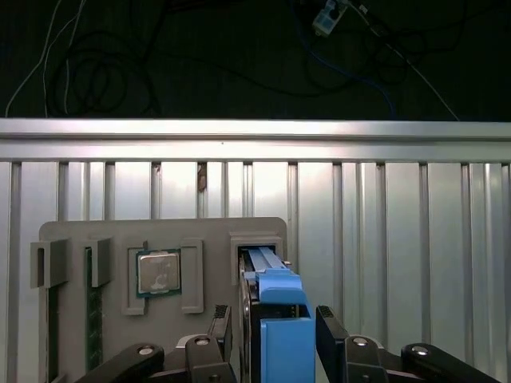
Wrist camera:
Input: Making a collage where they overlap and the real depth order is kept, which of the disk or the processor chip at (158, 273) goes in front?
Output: the disk
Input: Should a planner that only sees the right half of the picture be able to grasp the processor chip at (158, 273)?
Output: no
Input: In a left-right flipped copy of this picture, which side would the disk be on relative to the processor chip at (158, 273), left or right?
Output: left
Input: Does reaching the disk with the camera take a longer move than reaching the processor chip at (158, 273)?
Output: no
